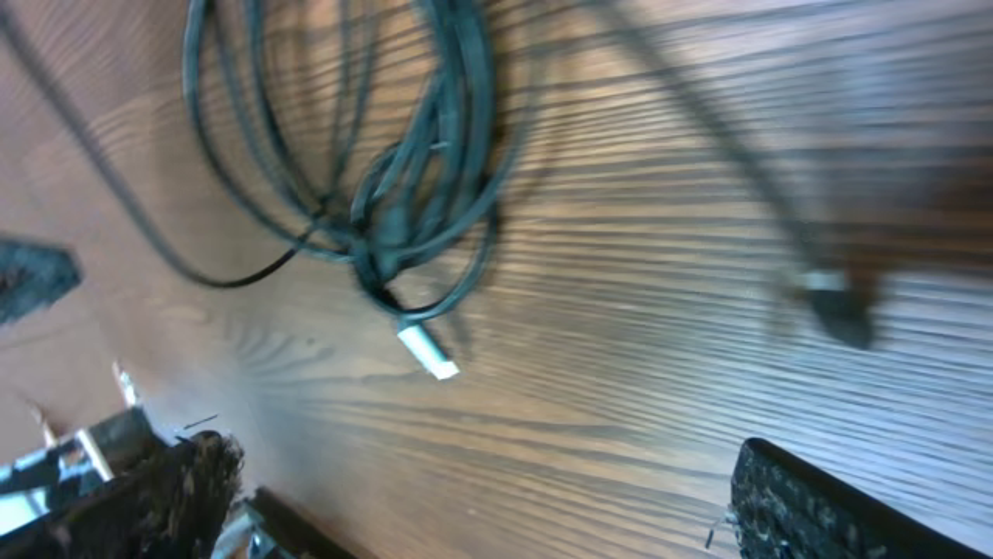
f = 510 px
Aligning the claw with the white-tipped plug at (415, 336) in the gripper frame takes 3.3 centimetres left and 3.8 centimetres down.
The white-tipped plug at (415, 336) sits 11.9 centimetres from the gripper's fingertips.
